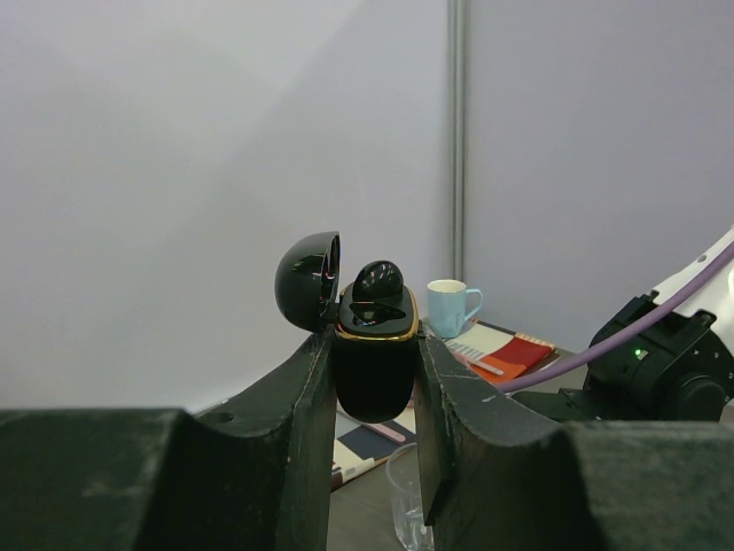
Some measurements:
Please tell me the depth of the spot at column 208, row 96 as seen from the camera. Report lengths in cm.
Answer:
69.2 cm.
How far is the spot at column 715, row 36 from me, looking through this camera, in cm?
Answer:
65.2 cm.
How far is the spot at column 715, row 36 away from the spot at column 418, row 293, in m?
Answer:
0.705 m.
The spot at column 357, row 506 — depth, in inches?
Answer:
21.3 in.
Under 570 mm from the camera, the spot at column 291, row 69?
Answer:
No.
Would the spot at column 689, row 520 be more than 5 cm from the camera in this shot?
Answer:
No.
